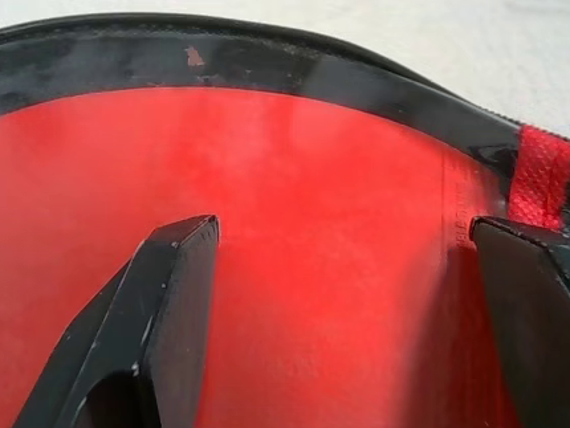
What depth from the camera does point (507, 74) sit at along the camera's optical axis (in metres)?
0.17

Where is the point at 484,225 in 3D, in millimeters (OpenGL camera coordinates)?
(39, -2, -101)

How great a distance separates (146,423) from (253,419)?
0.03 metres

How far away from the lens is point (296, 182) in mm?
119

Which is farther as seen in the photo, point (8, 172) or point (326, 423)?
point (8, 172)

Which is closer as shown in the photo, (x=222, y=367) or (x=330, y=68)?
(x=222, y=367)

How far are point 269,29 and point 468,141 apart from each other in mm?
61

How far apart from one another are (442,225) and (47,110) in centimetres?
10.0

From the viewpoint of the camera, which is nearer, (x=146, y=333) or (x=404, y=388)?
(x=146, y=333)

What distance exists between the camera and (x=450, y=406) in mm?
92

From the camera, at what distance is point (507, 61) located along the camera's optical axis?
0.17 m

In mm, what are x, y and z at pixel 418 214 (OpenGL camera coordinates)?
(29, 0, -113)

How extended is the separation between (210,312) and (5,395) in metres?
0.04

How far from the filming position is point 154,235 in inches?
3.47

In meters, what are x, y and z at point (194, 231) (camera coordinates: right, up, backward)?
(-0.016, -0.003, -0.093)

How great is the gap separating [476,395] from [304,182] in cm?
5.6

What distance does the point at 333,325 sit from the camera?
0.10 meters

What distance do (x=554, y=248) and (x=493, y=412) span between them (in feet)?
0.11

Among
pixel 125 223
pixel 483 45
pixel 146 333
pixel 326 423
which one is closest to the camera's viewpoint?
pixel 146 333

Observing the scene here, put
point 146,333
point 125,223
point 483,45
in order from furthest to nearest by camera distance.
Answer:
point 483,45, point 125,223, point 146,333

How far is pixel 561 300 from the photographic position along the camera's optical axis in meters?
0.07

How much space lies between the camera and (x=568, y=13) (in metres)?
0.19

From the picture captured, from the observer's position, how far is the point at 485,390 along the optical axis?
9.3cm
